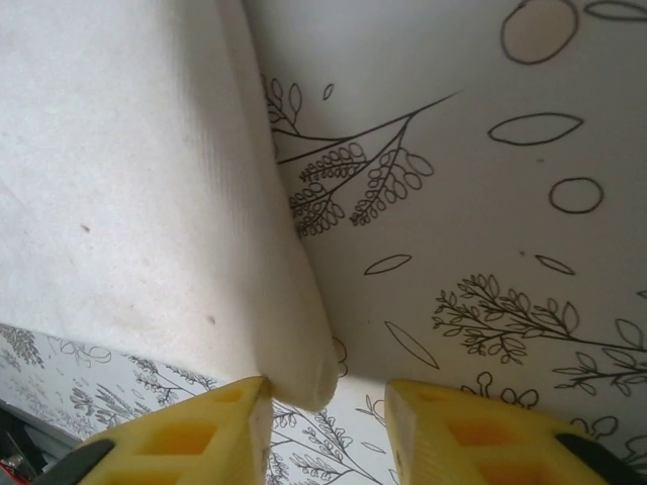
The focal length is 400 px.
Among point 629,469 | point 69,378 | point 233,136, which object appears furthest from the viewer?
point 69,378

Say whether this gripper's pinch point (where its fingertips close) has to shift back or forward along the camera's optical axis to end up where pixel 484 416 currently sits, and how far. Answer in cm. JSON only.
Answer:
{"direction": "back", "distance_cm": 2.3}

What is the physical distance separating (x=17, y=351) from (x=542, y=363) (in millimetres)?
274

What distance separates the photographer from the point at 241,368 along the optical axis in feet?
0.318

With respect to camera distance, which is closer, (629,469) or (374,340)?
(629,469)

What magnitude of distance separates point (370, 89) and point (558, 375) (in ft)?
0.190

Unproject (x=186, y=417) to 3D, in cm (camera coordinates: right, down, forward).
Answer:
(-2.5, 3.2, 7.1)

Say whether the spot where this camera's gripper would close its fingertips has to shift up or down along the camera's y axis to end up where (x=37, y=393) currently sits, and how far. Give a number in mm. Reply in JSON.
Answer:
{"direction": "down", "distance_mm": 59}

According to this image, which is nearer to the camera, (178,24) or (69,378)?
(178,24)

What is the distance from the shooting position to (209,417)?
71mm

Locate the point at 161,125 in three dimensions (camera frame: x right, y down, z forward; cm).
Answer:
(-3.4, -2.4, 8.1)

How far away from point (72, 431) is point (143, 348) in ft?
0.586

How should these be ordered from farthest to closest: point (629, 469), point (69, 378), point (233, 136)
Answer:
point (69, 378)
point (233, 136)
point (629, 469)

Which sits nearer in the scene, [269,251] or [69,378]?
[269,251]

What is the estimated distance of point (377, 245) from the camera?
7.4cm

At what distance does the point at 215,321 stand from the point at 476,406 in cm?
6.2

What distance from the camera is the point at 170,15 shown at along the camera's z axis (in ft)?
0.226

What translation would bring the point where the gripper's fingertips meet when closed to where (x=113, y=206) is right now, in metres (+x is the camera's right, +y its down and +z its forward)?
(-0.056, -0.045, 0.008)

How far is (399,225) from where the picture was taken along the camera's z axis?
70 millimetres

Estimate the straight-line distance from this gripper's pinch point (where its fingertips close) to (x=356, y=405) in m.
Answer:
0.009

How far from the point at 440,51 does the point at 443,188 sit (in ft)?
0.066

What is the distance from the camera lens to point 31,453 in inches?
12.60

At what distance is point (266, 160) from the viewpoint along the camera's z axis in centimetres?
7.7

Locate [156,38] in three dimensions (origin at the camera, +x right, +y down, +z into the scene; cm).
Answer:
(-3.1, -3.8, 7.2)

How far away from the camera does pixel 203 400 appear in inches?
3.03

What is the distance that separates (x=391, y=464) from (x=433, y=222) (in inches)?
2.74

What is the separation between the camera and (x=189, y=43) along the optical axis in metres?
0.070
